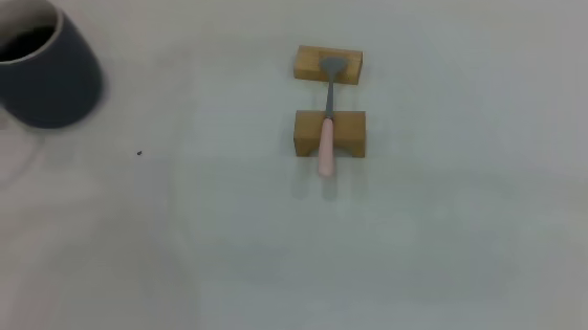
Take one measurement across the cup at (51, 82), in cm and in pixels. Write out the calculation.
True size ≈ 10.4 cm
Endpoints: (51, 3), (51, 128)
Size in the image = 128 - 3 = 125 px
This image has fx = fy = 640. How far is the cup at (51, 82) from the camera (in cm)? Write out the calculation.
Distance from the camera = focal length * true size / size in the image = 640 * 10.4 / 125 = 53.2 cm
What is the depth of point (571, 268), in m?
0.496
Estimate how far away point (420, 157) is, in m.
0.547
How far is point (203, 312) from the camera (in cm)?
48.9
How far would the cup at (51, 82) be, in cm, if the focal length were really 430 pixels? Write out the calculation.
Distance from the camera = focal length * true size / size in the image = 430 * 10.4 / 125 = 35.8 cm
